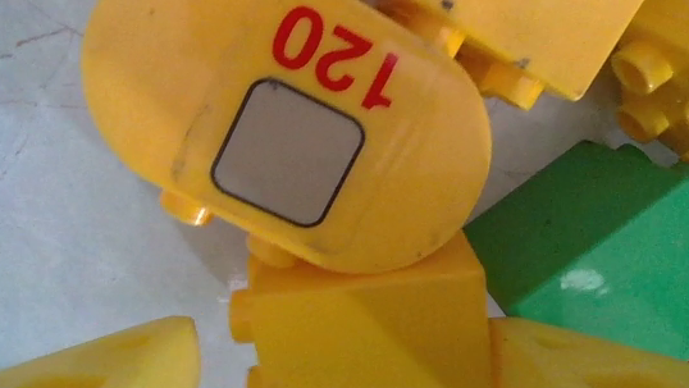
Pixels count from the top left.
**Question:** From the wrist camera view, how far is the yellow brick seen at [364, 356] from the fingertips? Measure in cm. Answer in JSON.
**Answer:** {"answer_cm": 1.3}

